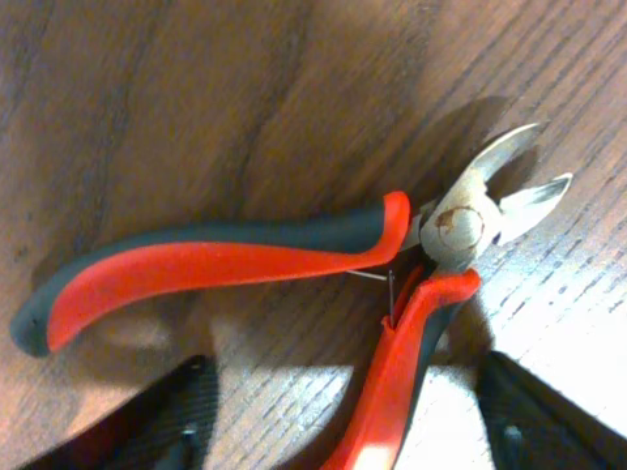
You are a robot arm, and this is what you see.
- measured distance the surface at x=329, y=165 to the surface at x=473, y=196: 0.028 m
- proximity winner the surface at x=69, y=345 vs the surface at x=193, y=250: the surface at x=193, y=250
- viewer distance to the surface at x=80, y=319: 0.084 m
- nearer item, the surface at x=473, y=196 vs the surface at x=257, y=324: the surface at x=473, y=196
